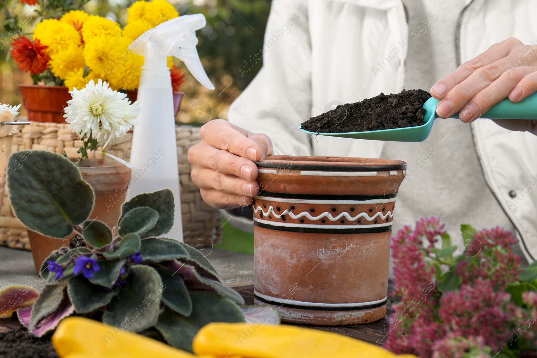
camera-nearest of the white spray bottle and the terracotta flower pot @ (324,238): the terracotta flower pot
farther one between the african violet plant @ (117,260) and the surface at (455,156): the surface at (455,156)
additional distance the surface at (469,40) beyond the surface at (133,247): 485 mm
